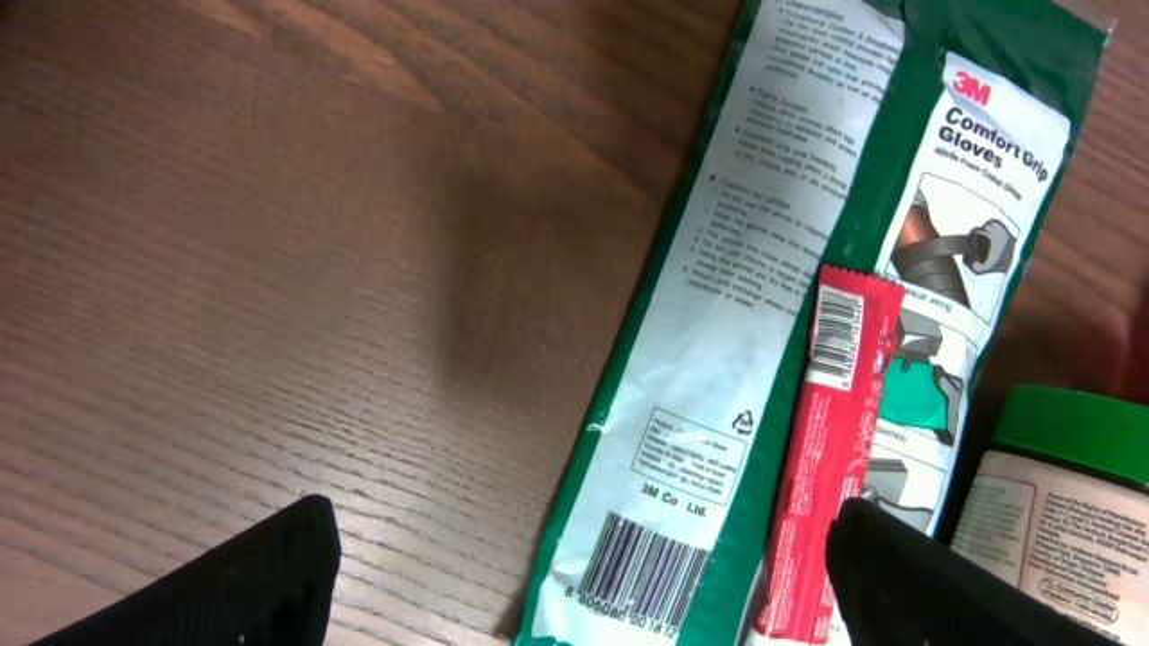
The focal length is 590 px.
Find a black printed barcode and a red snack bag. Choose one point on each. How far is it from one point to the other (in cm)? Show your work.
Black printed barcode: pixel (643, 571), depth ~ 19.2 cm
Red snack bag: pixel (859, 298), depth ~ 19.6 cm
Gap across the image ~ 11.6 cm
Depth gap = 19.6 - 19.2 = 0.4 cm
Straight-line distance = sqrt(gap across the image**2 + depth gap**2) = sqrt(11.6**2 + 0.4**2) = 11.6 cm
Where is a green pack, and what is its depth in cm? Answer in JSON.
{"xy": [891, 128], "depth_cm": 20.0}
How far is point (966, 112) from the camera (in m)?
0.206
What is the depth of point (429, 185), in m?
0.194
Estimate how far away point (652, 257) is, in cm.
20.4
